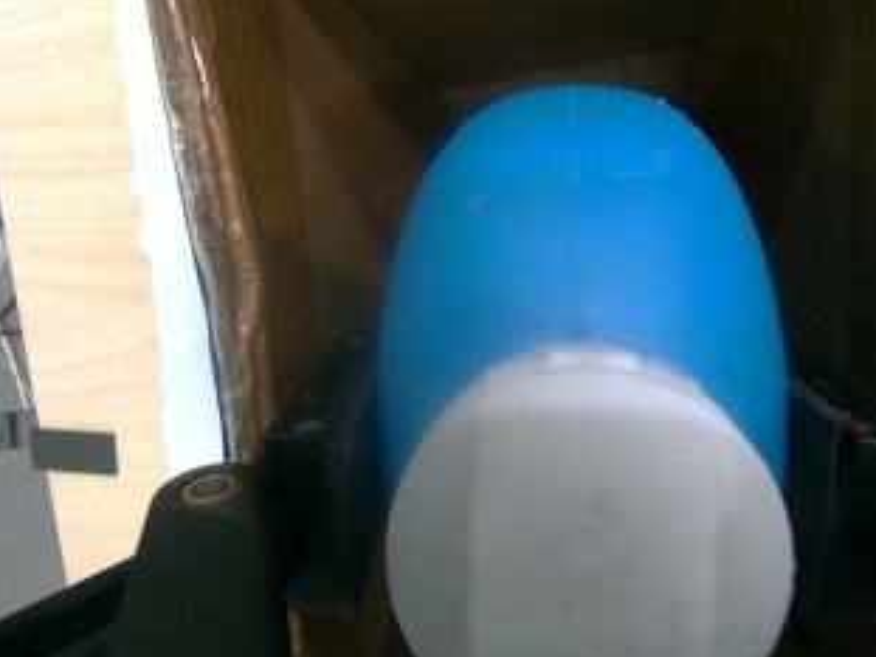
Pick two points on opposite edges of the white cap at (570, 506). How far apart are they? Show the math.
True size ≈ 3.9 cm
Edges: (392, 506), (781, 506)
Size in the image = 781 − 392 = 389 px
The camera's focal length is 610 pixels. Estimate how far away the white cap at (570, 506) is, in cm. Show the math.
Distance = focal length × true size ÷ size in the image = 610 × 3.9 ÷ 389 = 6.1 cm
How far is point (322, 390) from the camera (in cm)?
7.9
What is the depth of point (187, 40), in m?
0.08
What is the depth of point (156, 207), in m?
0.26
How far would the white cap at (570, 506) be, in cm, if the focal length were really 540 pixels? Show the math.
Distance = focal length × true size ÷ size in the image = 540 × 3.9 ÷ 389 = 5.4 cm
